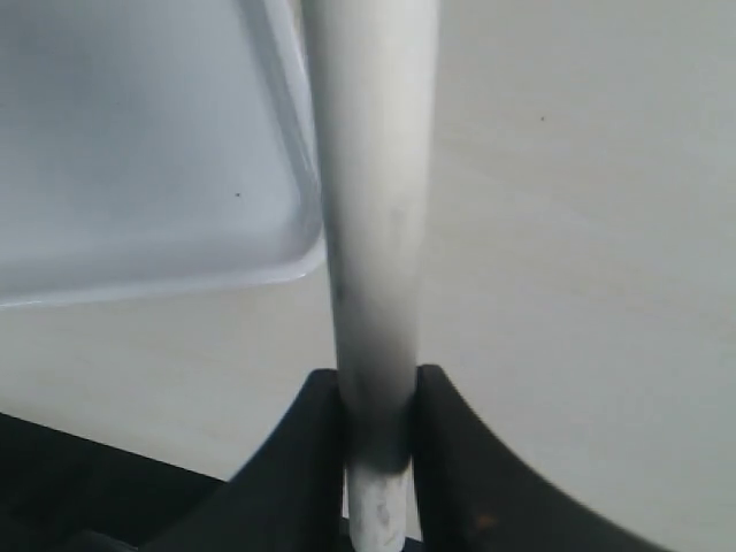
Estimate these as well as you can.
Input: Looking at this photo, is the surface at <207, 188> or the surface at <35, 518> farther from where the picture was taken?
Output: The surface at <35, 518>.
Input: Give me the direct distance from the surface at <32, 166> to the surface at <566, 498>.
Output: Around 8.5 in.
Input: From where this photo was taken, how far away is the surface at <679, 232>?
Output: Around 7.3 in.
